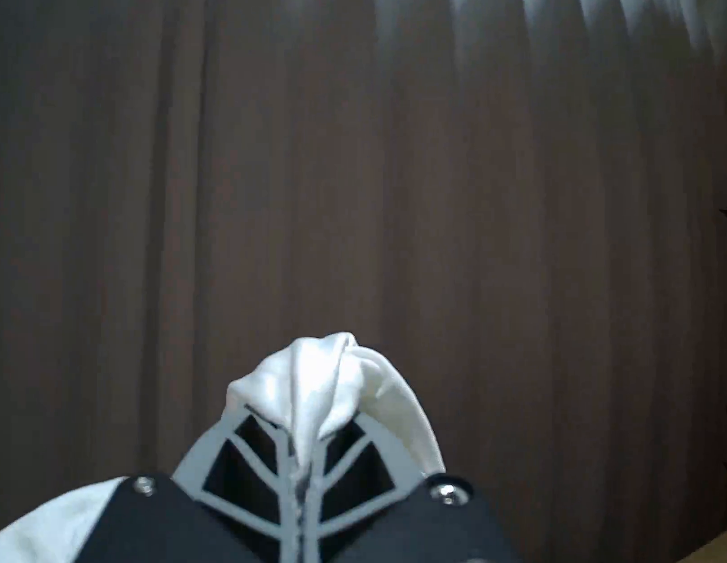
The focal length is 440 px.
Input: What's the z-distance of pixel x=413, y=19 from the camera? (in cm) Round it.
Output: 106 centimetres
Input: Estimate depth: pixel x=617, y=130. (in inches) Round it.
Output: 49 inches
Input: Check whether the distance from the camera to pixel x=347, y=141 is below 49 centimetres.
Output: Nope
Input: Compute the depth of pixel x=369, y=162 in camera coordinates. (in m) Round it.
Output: 0.95 metres
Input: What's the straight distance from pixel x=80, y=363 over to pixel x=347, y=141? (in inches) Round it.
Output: 27 inches
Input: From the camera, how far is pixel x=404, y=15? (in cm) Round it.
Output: 105 centimetres
